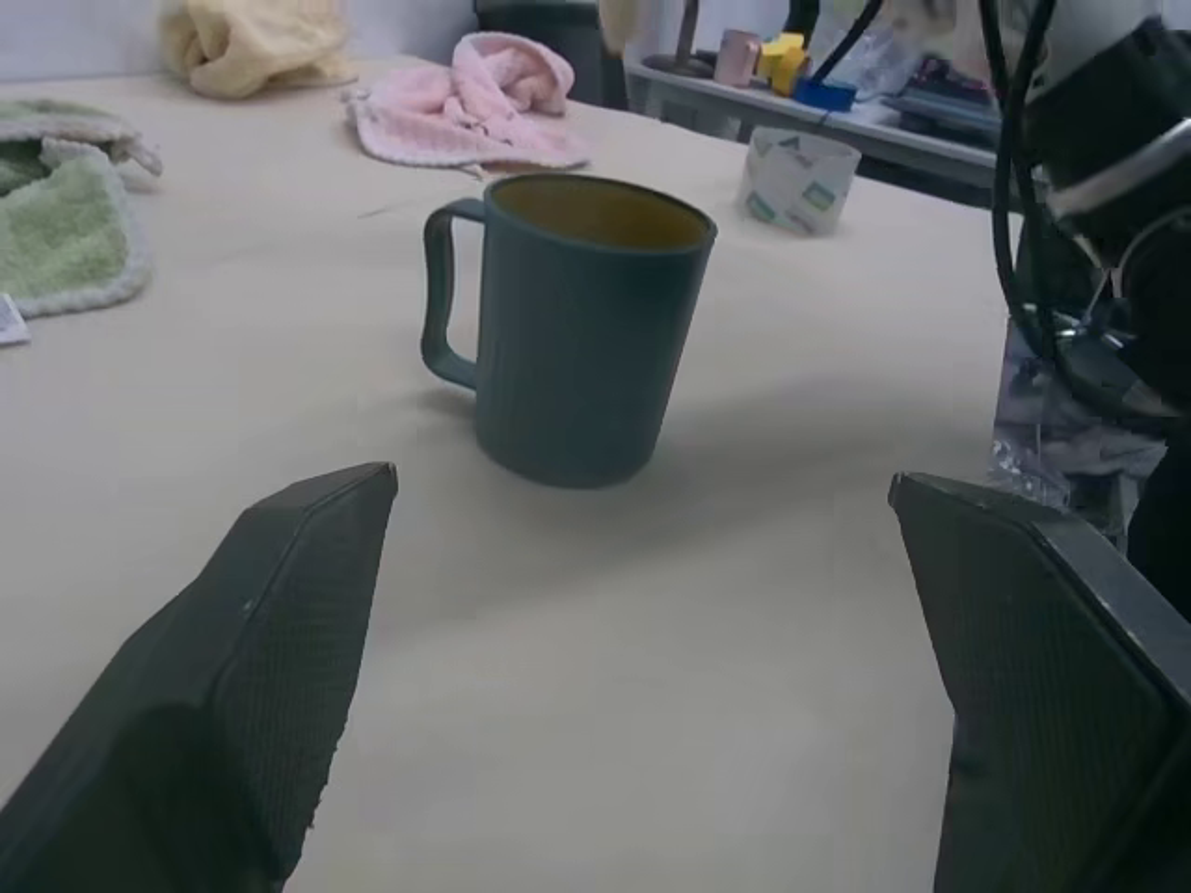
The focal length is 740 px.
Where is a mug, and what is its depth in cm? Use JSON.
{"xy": [592, 261], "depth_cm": 21.3}
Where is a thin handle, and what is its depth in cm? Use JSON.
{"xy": [456, 371], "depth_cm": 28.7}
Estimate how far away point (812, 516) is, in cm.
26.5
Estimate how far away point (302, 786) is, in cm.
7.1
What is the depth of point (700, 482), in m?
0.272
